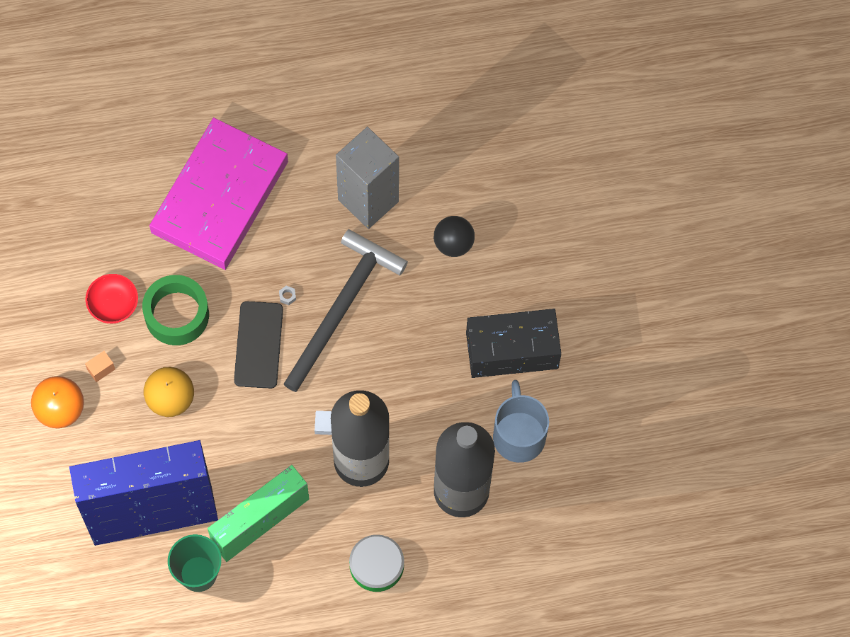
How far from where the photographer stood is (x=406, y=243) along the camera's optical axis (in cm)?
430.5

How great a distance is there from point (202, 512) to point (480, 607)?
0.46 m

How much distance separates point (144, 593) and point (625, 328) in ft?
2.87

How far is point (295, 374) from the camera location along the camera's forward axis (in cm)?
420.4

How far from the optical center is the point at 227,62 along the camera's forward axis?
4403mm

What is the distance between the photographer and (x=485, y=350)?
416.3 cm

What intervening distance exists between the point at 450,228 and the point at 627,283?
30.3 centimetres

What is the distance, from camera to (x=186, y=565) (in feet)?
13.53

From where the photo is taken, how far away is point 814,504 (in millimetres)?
4173

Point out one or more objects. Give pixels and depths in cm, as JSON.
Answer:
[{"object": "bottle", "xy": [360, 438], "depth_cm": 394.0}, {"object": "box", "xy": [144, 492], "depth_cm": 391.3}]

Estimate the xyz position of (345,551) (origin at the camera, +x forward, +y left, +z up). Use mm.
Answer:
(4139, 125, -365)

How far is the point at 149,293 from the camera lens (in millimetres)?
4220

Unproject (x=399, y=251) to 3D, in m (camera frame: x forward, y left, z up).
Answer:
(4.300, 0.042, 0.109)

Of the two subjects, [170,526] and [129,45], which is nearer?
[170,526]

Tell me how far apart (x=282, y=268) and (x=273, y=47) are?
393mm

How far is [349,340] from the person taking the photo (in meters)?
4.25
